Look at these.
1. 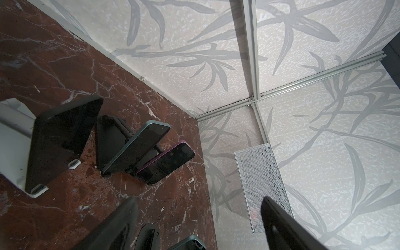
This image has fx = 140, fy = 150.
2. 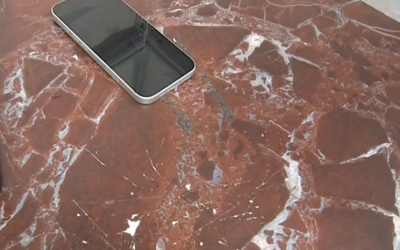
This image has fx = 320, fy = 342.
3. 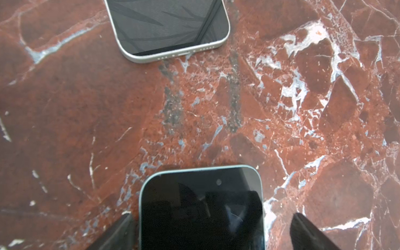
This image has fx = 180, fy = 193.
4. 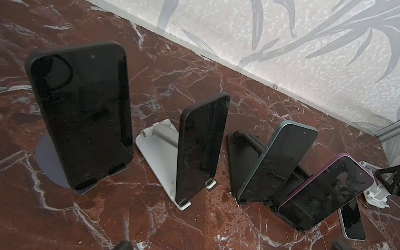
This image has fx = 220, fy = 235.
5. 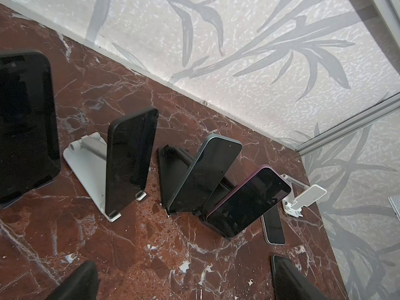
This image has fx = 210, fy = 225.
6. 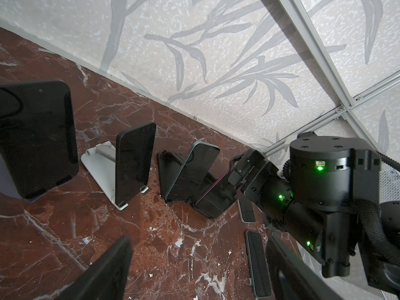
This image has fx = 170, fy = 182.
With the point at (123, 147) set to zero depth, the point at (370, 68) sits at 13.4 inches.
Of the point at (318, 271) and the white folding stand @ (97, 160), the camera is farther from the point at (318, 271).
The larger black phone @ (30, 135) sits 7.3 inches from the camera.
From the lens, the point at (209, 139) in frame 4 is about 10.7 inches away.
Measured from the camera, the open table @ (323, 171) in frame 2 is 11.0 inches away.
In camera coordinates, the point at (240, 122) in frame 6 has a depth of 28.5 inches.
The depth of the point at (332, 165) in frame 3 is 5.5 inches.
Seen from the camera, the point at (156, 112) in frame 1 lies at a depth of 20.7 inches.
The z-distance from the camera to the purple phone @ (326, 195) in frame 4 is 12.8 inches.
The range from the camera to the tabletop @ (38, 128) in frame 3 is 3.8 inches.
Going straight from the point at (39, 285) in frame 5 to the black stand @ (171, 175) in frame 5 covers 9.3 inches.
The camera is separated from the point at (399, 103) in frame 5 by 26.9 inches.
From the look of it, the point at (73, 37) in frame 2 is 11.8 inches from the camera.
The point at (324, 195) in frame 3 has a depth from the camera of 5.3 inches.
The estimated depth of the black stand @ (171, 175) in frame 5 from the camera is 16.0 inches.
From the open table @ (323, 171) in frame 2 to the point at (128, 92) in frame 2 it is 6.7 inches.
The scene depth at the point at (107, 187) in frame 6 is 12.3 inches.
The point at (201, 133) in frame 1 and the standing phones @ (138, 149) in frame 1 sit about 26.4 inches from each other.
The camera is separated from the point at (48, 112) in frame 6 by 7.5 inches.
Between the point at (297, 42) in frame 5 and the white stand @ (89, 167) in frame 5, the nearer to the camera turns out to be the white stand @ (89, 167) in frame 5.
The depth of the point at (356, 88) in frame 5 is 26.2 inches.
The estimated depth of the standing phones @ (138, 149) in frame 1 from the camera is 11.5 inches.
